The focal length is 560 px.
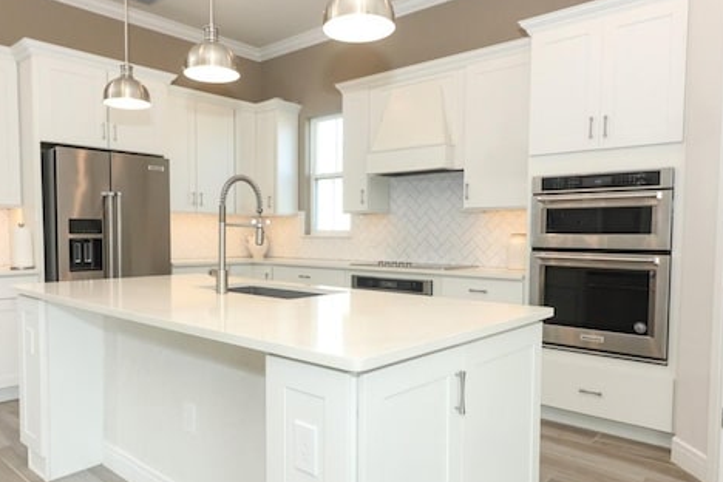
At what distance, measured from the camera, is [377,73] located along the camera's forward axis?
5046 millimetres

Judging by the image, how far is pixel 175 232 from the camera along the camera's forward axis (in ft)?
17.6

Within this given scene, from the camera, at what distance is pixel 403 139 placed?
14.3ft

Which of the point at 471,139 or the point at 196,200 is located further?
the point at 196,200

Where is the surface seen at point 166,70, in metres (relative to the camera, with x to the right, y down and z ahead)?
(-1.84, -1.60, 5.23)

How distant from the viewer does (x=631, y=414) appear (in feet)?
10.4

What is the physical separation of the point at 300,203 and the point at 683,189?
11.6 feet

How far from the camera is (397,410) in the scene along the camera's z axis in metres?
1.39

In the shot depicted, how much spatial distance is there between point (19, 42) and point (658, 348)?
4590 millimetres

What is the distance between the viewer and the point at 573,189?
343 centimetres

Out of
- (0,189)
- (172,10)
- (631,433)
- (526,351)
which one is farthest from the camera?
(172,10)

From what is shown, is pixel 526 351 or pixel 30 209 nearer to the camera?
pixel 526 351

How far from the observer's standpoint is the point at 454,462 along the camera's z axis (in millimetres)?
1603

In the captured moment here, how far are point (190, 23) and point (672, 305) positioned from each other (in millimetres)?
4582

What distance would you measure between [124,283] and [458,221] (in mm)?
2634

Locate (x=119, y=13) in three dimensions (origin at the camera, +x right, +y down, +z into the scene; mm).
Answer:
(-2114, -1986, 4850)

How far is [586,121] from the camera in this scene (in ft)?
11.1

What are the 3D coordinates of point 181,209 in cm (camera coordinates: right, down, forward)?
(-164, -29, 499)

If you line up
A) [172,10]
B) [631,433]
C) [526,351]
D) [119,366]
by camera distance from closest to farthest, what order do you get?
1. [526,351]
2. [119,366]
3. [631,433]
4. [172,10]

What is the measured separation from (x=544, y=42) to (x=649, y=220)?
128 cm

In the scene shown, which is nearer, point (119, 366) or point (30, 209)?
point (119, 366)

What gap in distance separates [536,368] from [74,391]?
2.17 metres

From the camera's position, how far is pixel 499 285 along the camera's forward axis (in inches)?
146
